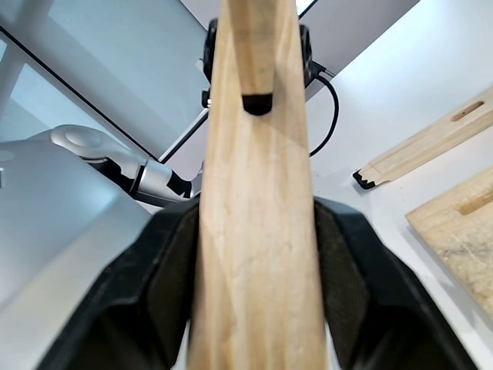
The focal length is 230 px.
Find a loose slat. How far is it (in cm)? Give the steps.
Pixel: (420, 150)
Edges: (422, 130), (438, 156)
Span in the image = √((438 - 422)² + (156 - 130)²) = 31 px
Actual span ≈ 3.5 cm
Depth = focal length × actual span / span in the image = 230 × 3.5 / 31 = 26.0 cm
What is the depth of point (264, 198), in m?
0.081
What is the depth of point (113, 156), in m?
0.322
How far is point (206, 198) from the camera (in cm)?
8.3
